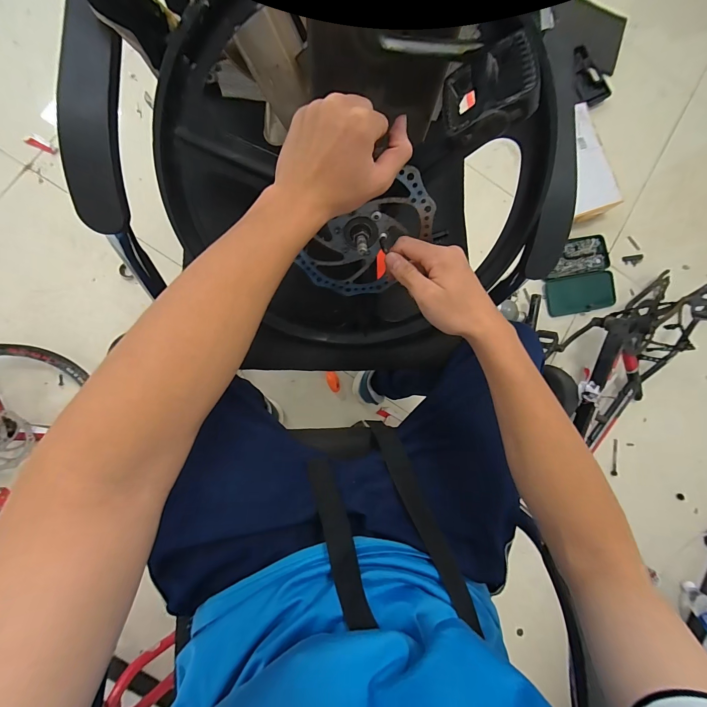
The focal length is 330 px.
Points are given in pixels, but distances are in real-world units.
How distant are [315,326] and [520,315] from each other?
30.59 inches

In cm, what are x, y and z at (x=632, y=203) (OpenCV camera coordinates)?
(94.6, -50.6, 111.9)

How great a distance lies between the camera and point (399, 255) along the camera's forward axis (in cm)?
33.0

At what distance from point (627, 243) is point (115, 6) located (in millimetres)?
1410

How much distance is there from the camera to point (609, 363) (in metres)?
0.96

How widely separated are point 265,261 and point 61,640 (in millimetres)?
215

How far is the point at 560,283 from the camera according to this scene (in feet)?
3.44

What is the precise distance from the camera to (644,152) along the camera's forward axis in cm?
116.0

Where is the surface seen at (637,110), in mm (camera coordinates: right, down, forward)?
(1000, -855, 1163)

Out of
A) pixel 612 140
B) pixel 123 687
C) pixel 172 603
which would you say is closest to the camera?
pixel 172 603

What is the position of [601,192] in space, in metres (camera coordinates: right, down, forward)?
(0.756, -0.492, 1.010)

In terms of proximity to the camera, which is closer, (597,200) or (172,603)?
(172,603)

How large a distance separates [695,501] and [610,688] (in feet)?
4.13

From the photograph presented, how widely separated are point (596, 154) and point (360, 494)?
120.8 cm

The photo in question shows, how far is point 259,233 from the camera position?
24.0 centimetres

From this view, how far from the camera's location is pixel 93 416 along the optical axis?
6.48 inches

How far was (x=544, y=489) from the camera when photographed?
298mm

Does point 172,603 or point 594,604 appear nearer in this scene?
point 594,604

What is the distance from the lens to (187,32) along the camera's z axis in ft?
0.85

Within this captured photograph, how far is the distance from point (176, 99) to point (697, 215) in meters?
1.74

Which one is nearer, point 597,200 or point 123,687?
point 123,687

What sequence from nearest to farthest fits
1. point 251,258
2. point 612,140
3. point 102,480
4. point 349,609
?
point 102,480 < point 251,258 < point 349,609 < point 612,140

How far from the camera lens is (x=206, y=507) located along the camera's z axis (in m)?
0.38
